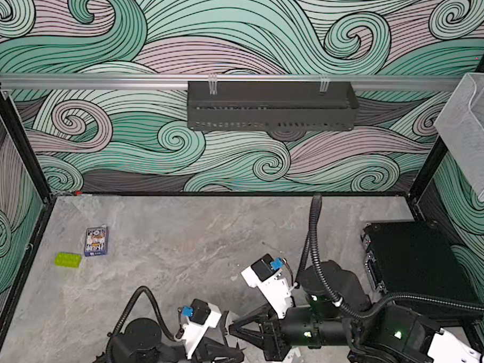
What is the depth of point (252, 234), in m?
1.141
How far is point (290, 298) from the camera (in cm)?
60.9
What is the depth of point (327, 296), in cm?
48.7
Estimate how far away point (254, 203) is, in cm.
122.2
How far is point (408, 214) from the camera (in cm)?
119.5
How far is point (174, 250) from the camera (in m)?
1.100
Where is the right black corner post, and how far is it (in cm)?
(426, 171), 118.8 cm
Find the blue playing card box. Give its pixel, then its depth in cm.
(96, 237), 110.5 cm
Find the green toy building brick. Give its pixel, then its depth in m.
(61, 260), 1.054 m
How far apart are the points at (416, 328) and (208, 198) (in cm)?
80.9
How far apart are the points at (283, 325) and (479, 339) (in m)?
0.710
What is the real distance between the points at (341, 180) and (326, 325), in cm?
80.4
